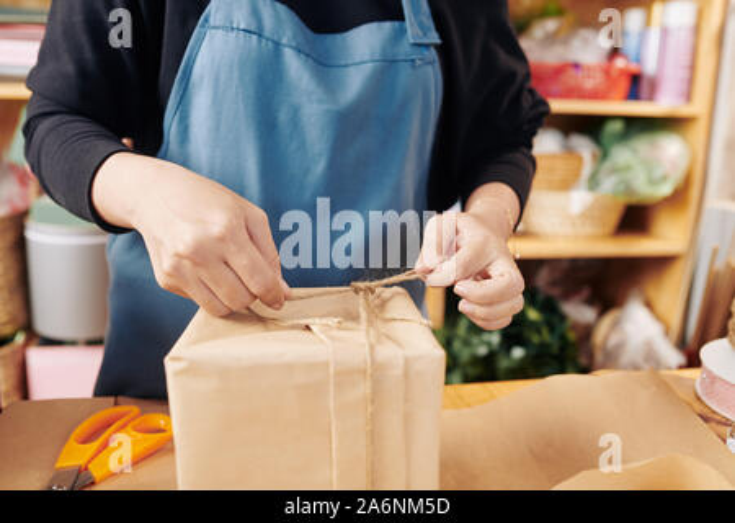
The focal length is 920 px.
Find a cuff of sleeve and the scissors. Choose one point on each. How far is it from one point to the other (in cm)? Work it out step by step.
Cuff of sleeve: at (90, 178), depth ≈ 76.6 cm
Scissors: at (105, 448), depth ≈ 77.5 cm
Offset in the image plane ≈ 22.6 cm
Depth offset = 77.5 − 76.6 = 0.9 cm
Straight-line distance = √(offset in the image plane² + depth offset²) = √(22.6² + 0.9²) = 22.6 cm
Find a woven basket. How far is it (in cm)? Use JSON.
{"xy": [567, 223], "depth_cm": 176.9}
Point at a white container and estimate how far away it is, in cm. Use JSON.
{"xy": [66, 275], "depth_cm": 151.9}
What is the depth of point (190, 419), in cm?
62.6
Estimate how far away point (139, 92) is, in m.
0.902
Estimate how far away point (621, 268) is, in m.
2.082
